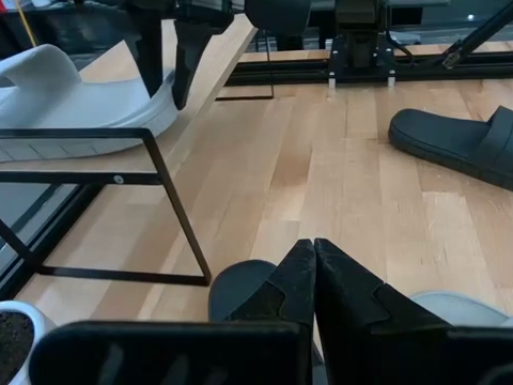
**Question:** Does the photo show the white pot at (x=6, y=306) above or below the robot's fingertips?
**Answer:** below

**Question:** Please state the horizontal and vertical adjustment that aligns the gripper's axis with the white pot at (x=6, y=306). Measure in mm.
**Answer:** left 225 millimeters / down 116 millimeters

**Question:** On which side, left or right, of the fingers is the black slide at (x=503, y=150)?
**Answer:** right

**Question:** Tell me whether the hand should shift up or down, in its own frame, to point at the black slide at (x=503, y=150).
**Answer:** down

